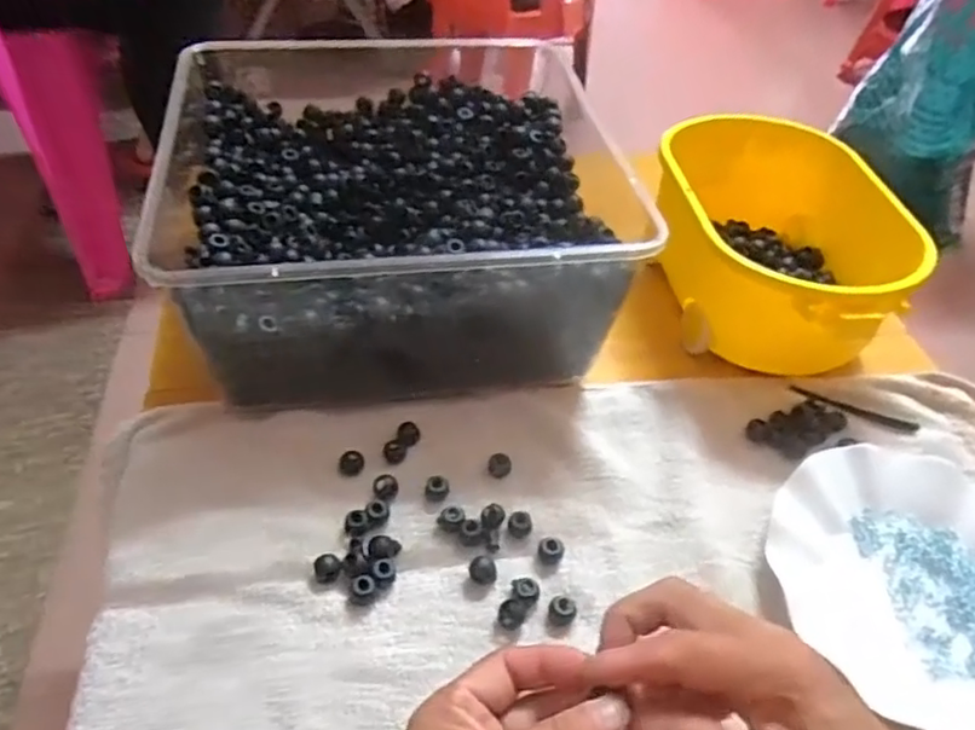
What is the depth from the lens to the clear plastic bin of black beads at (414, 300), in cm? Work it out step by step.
Edge pixels: (135, 231), (667, 228)
True size across the view ≈ 39.4 cm
Apparent size = sqrt((667 - 135)^2 + (231 - 228)^2) = 532 px
Focal length ≈ 750 px
Depth = focal length * true size / apparent size = 750 * 39.4 / 532 = 55.5 cm
